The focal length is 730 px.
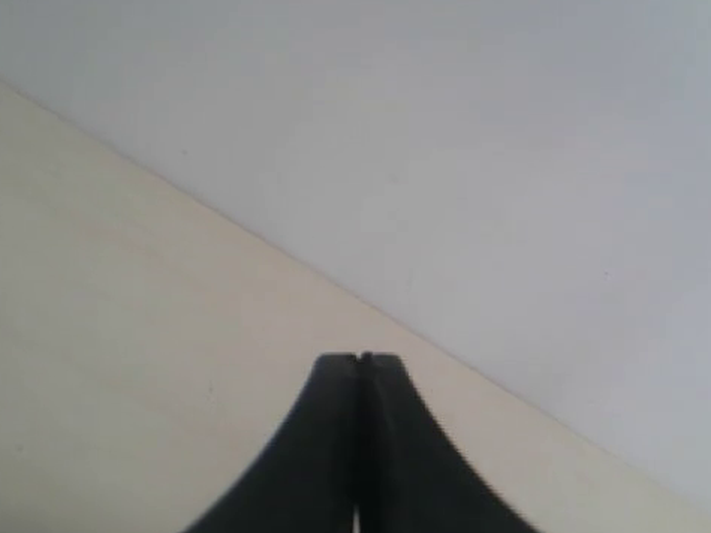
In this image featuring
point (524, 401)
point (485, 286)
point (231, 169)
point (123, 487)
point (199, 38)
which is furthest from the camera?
point (524, 401)

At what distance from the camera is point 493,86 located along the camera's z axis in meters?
0.63

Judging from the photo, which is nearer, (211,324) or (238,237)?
(211,324)

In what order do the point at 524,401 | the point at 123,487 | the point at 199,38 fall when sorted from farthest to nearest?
the point at 524,401
the point at 199,38
the point at 123,487

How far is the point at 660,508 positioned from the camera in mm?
822

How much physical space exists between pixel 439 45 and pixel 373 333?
0.892 ft

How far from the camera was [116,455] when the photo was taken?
0.39 meters

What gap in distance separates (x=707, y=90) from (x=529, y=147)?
0.514ft

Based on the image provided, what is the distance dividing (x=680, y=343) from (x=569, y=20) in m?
0.37

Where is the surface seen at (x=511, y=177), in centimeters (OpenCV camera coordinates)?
(14.4, -8.2, 67.4)

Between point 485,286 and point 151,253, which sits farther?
point 485,286

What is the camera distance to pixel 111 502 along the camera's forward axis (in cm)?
37.0

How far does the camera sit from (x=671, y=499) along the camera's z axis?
2.842ft

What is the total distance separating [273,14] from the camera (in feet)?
1.95

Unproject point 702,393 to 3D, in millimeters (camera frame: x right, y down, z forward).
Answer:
(374, 135, 811)

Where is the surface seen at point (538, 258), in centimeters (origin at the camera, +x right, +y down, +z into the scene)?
(17.8, -0.8, 71.9)

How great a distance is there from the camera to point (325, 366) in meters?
0.11

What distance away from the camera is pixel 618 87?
63.0 cm

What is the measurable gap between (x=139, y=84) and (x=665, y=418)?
2.129 feet

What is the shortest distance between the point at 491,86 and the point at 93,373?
39.7 centimetres

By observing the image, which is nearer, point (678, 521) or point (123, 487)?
point (123, 487)

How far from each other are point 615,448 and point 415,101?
1.554 feet

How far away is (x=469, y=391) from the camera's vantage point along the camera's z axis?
74.2 cm
